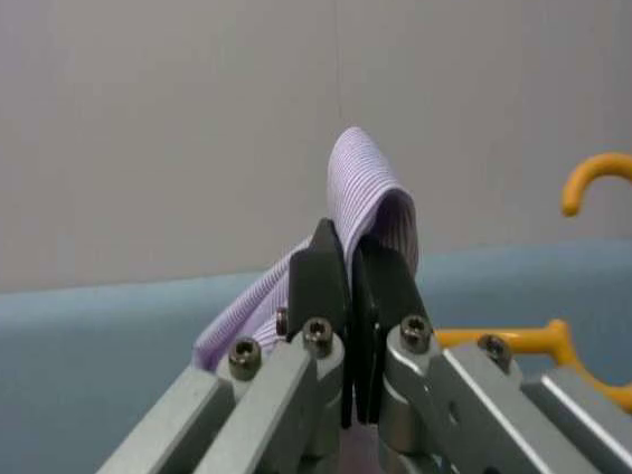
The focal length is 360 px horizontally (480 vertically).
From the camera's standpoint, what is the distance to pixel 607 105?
0.72m

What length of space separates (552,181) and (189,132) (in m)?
0.73

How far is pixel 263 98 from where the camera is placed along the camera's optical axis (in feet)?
2.37

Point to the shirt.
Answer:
[373,191]

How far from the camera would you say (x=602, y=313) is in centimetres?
69.1

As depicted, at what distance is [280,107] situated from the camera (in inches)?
28.46

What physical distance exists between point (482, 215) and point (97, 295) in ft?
2.60

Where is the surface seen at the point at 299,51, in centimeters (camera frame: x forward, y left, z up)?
(71.4, 3.3, 27.1)

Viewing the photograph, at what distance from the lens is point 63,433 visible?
70.2cm

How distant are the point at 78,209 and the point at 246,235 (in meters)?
0.35

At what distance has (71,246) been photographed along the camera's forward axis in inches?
29.32

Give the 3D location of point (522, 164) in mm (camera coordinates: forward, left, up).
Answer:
(737, -412, 107)

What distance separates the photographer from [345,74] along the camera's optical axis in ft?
2.36

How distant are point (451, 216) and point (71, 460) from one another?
85.5 centimetres

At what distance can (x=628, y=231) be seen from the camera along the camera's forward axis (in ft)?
2.43
